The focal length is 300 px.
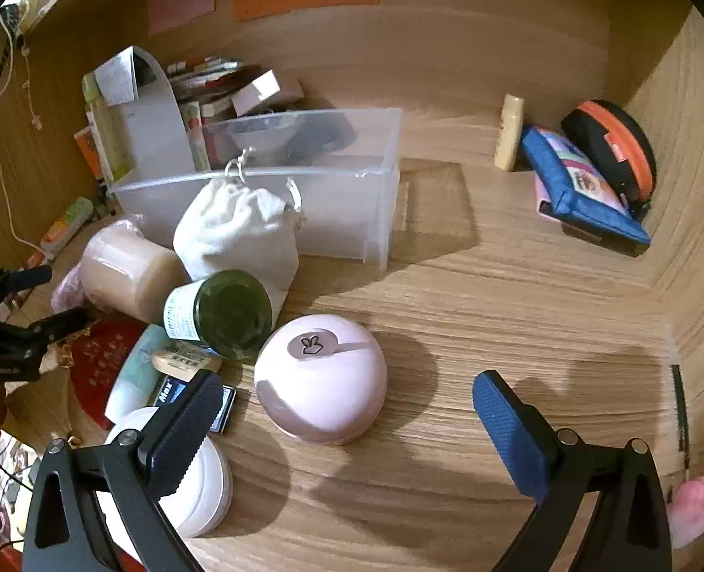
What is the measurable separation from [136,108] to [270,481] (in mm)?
462

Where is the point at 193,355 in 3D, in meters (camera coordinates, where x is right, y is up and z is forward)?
(-0.091, -0.040, 0.152)

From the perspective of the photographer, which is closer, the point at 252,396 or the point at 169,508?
the point at 169,508

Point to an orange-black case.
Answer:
[614, 147]

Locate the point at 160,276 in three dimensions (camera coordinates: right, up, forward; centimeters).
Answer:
(-12.4, 0.7, 16.6)

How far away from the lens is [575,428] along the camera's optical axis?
0.121 metres

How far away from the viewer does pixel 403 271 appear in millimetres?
213

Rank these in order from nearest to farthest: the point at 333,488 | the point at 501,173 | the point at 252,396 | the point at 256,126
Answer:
the point at 333,488 → the point at 252,396 → the point at 256,126 → the point at 501,173

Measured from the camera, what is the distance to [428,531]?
98 millimetres

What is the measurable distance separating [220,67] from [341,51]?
162mm

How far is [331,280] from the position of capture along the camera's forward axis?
21.0 cm

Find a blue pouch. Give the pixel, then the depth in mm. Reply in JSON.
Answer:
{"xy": [580, 191], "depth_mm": 197}

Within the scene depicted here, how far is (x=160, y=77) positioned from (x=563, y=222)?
0.491 metres

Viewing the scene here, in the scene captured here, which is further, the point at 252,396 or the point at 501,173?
the point at 501,173

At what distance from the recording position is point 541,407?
0.441ft

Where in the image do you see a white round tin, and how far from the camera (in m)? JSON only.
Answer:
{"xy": [202, 486], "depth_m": 0.093}

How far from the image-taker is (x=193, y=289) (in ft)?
0.401

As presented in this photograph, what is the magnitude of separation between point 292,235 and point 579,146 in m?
0.326

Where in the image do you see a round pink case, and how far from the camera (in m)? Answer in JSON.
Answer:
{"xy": [321, 380], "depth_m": 0.113}

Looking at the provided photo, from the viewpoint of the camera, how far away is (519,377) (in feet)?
0.490

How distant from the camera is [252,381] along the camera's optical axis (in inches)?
6.19

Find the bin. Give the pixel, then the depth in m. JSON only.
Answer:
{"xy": [352, 210], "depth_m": 0.185}
